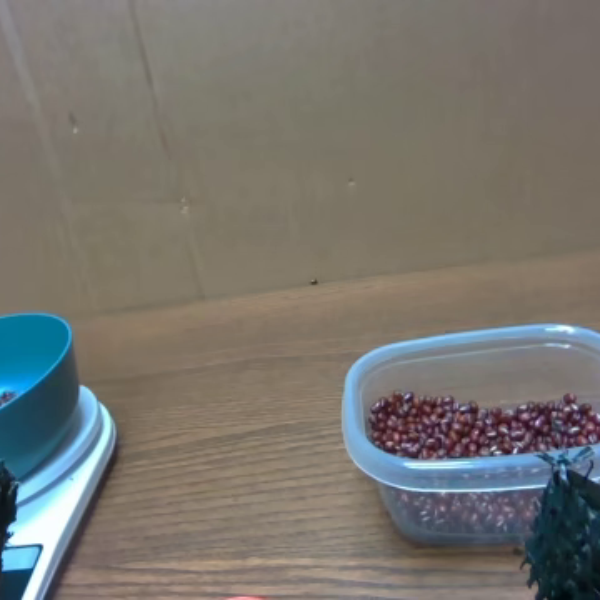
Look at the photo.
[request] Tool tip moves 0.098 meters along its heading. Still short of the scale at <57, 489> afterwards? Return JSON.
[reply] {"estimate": true}
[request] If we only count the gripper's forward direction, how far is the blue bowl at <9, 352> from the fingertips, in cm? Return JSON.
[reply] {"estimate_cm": 30.7}
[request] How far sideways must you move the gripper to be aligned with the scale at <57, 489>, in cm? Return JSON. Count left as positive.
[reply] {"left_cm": 15.0}
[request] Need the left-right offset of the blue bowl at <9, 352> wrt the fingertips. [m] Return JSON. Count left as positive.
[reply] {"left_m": 0.223}
